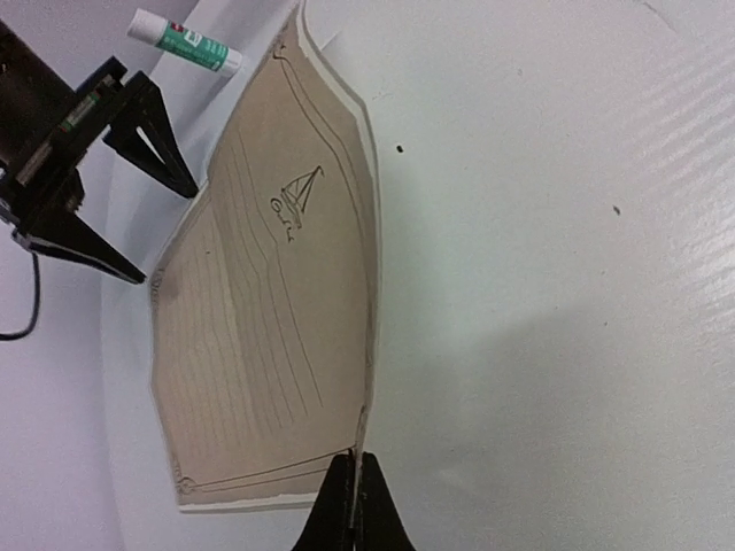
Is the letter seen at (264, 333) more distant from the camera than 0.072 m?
yep

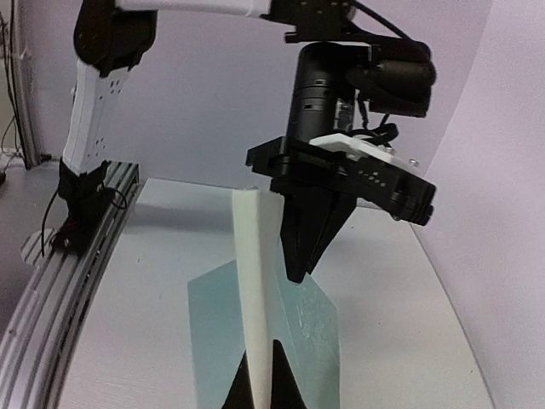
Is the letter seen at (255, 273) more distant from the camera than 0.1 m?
nope

